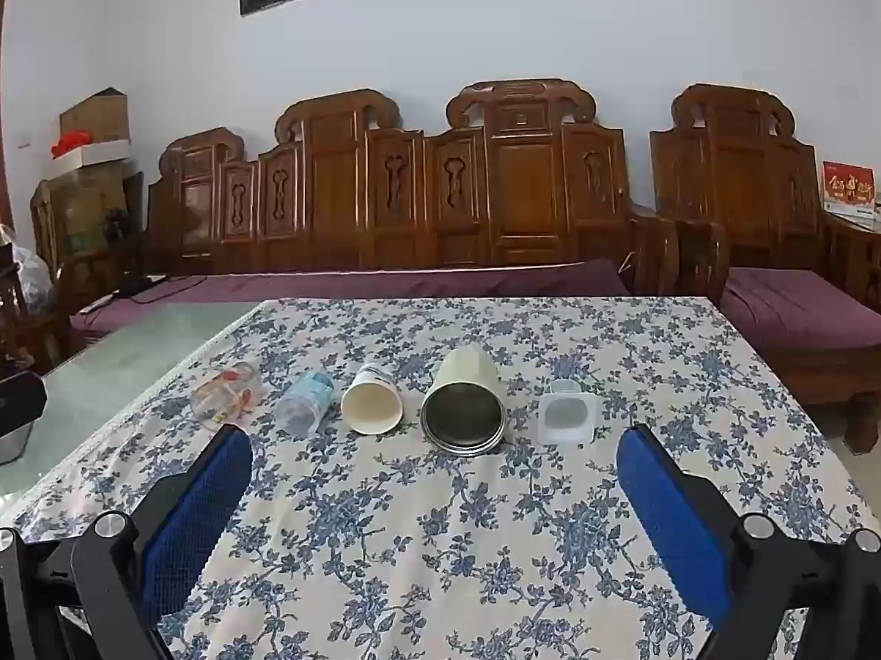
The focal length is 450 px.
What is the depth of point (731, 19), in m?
1.14
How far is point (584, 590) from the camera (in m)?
0.29
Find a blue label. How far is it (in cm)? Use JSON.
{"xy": [304, 401], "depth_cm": 51.4}
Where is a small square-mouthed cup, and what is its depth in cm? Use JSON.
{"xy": [564, 416], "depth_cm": 46.2}
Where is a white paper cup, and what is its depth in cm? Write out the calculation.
Pixel: (370, 401)
Endpoints: (349, 385), (399, 422)
Span in the image = √((399 − 349)² + (422 − 385)²) = 62 px
Actual span ≈ 7.5 cm
Depth = focal length × actual span ÷ span in the image = 450 × 7.5 ÷ 62 = 54.4 cm
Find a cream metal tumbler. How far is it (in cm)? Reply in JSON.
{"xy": [464, 407], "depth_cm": 48.5}
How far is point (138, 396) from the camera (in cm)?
62.1
